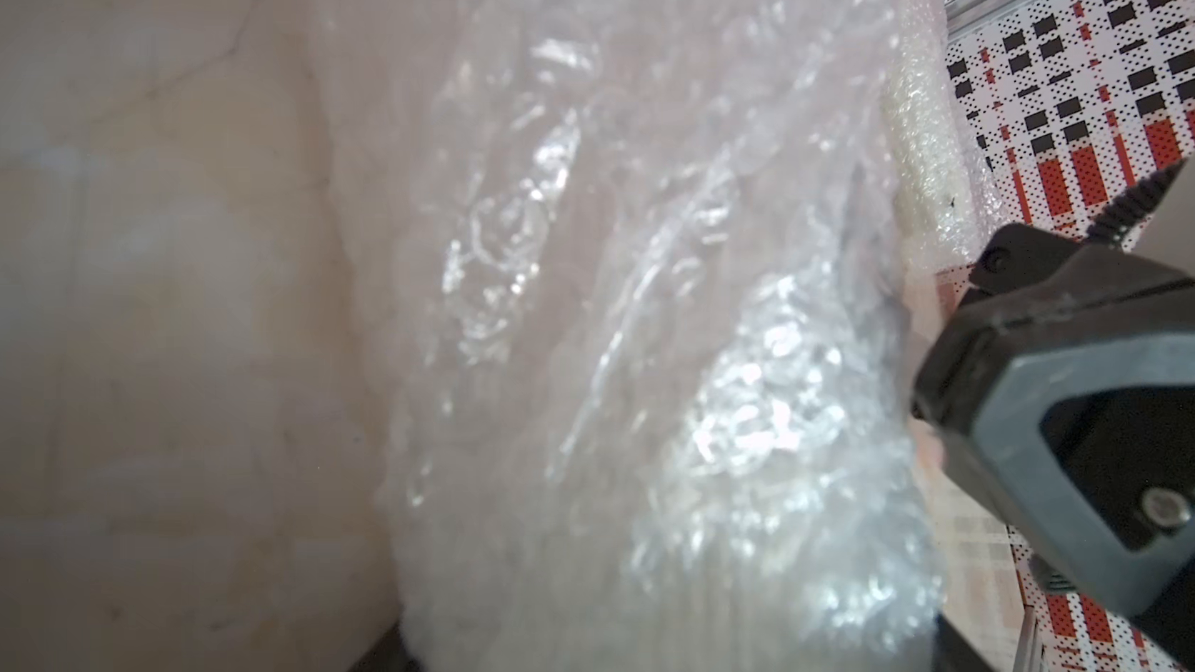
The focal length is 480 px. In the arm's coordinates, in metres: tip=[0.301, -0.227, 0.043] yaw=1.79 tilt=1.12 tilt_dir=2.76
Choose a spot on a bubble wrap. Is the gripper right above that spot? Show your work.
Bubble wrap: at (616, 82)
Spot straight below the gripper: (569, 580)
Gap right in the picture ~ -0.056 m (as if seen from straight overhead; perspective puts the point's pixel right of the landing spot)
Gap up in the picture ~ 0.053 m
Picture right, in the arm's axes = (cos(yaw), sin(yaw)) = (cos(1.79), sin(1.79)) = (-0.217, 0.976)
Picture up, in the arm's axes = (-sin(yaw), cos(yaw)) = (-0.976, -0.217)
Move = gap right * picture right + gap up * picture up = -0.056 * (-0.217, 0.976) + 0.053 * (-0.976, -0.217) = (-0.040, -0.066) m
New position = tip + move = (0.301, -0.227) + (-0.040, -0.066) = (0.261, -0.293) m
Length of the move = sqrt((-0.040)**2 + (-0.066)**2) = 0.077 m
Lined up (within 0.02 m)? 0.077 >= 0.02, so no
